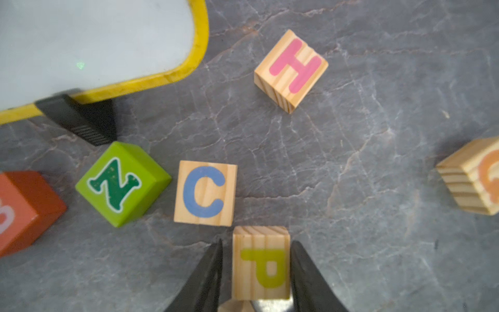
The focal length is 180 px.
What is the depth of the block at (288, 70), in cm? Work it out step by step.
True span ≈ 2.9 cm
Opposite edges: (268, 54), (310, 89)
Apparent span = sqrt((310 - 268)^2 + (89 - 54)^2) = 55 px
Distance from the camera = focal length * true span / apparent span = 180 * 2.9 / 55 = 9.5 cm
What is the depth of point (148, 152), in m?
0.105
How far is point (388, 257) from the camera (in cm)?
10.3
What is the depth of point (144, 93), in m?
0.106
